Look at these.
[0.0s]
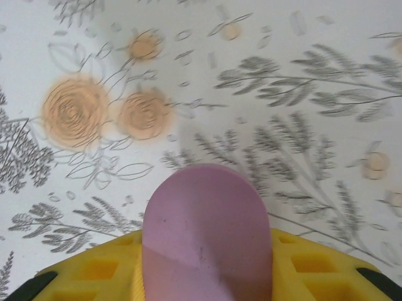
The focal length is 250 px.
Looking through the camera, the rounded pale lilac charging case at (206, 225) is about 7.4cm away.
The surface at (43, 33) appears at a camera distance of 14.5cm.
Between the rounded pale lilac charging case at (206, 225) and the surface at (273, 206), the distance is 6.1cm.
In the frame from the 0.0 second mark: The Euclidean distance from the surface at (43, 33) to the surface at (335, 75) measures 16.7cm.
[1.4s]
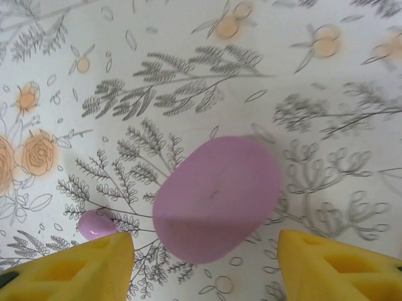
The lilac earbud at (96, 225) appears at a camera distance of 13.7cm.
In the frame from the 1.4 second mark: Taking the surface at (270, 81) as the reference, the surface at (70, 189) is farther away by 3.2cm.
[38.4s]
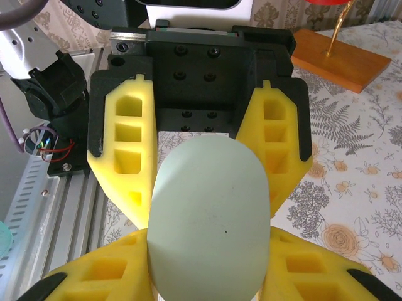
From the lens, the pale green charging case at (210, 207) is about 7.8cm away.
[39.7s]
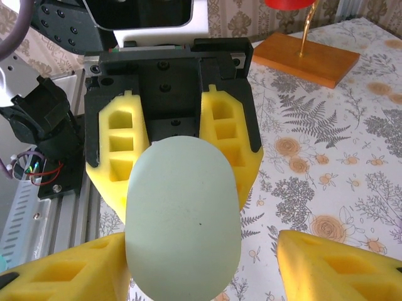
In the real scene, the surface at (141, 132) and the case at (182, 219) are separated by 4.9cm, point to point.
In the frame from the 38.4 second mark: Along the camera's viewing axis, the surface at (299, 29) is 69.5cm out.
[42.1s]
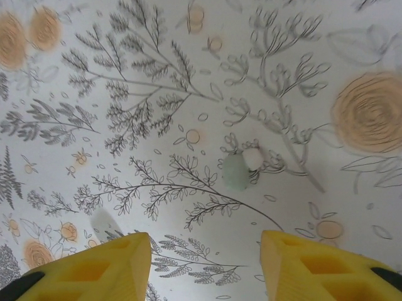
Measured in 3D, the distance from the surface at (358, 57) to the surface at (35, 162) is 24.2cm.
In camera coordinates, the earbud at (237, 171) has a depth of 14.3cm.
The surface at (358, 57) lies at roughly 11.5cm from the camera.
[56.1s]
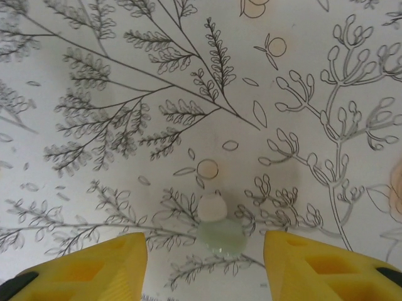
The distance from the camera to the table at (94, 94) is 9.7cm.
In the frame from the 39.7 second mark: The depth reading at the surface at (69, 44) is 21.1cm.
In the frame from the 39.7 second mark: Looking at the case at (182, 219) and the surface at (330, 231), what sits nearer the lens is the case at (182, 219).
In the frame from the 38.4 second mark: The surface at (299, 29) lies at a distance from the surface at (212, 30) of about 69.6cm.
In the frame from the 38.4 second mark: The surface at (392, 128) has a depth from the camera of 40.8cm.
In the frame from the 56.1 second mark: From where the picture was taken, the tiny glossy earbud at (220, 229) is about 9.8cm away.
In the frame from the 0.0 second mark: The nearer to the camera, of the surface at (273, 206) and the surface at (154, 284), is the surface at (154, 284).
